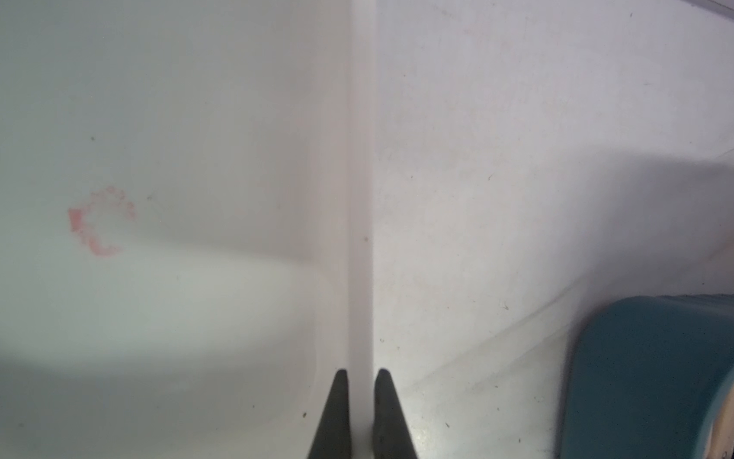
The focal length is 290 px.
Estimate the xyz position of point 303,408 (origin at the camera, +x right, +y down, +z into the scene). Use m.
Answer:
(-0.031, 0.081, 0.143)

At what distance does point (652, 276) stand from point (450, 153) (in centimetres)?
15.2

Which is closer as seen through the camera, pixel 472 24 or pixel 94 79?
pixel 94 79

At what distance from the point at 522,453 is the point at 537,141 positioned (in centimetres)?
16.9

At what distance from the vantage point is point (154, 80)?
0.368ft

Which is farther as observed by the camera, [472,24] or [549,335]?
[549,335]

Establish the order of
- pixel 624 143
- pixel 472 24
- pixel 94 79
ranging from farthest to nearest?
pixel 624 143 → pixel 472 24 → pixel 94 79

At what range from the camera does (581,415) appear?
6.30 inches

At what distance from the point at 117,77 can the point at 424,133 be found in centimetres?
12.7

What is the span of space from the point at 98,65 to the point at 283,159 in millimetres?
73

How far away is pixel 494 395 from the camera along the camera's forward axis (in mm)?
166

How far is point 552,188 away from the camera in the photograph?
15.8 cm

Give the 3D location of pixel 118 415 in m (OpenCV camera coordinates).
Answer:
(-0.104, 0.072, 0.123)

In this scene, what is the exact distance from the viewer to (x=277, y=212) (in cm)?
12.9

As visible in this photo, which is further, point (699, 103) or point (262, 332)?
point (699, 103)

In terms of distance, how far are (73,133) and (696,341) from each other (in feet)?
0.857

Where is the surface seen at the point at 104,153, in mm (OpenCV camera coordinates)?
(-101, -28, 111)

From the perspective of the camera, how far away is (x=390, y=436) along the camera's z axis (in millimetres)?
69

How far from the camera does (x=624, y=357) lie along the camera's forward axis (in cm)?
14.2

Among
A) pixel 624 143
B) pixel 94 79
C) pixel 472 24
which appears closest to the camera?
pixel 94 79

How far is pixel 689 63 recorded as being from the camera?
0.170m

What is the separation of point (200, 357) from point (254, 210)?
6.5cm

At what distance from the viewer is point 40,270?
0.110 meters
